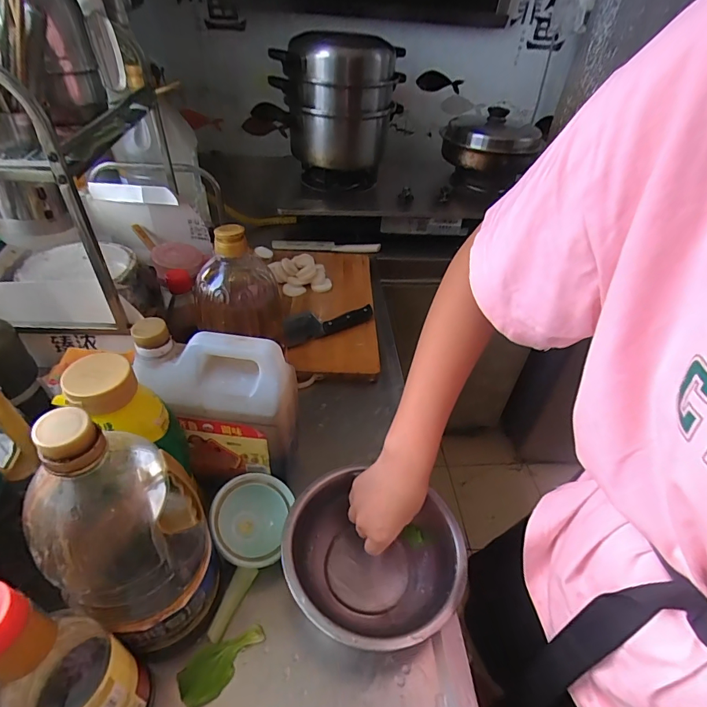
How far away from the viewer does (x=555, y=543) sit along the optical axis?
412 millimetres

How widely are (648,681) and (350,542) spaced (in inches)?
11.26

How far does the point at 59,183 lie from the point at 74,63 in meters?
0.162

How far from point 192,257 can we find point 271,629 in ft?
1.693

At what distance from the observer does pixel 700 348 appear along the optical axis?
206 millimetres

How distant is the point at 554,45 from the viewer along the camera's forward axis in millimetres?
1163

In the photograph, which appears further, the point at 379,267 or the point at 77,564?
the point at 379,267

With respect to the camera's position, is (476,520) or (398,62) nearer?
(398,62)

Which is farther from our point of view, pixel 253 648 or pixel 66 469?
pixel 253 648

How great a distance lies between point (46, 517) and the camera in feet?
0.856

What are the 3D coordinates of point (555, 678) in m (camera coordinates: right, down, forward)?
(0.186, 0.299, 0.385)

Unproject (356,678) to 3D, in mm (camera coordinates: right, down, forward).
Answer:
(3, 313, 402)

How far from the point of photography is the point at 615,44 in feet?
3.379

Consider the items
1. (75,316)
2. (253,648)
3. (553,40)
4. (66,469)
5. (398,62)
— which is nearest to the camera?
(66,469)

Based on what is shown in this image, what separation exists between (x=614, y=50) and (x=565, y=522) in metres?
1.195

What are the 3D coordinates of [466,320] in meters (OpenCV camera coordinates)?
(0.114, -0.034, 0.423)

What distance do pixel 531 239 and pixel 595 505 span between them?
0.241m

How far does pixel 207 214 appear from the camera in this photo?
0.877 metres

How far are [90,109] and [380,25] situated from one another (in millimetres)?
802

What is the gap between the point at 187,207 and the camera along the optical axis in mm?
654

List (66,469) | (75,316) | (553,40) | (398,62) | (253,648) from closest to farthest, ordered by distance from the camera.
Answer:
(66,469) < (253,648) < (75,316) < (398,62) < (553,40)

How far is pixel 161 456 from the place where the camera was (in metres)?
0.320

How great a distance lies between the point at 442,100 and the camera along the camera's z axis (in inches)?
49.19
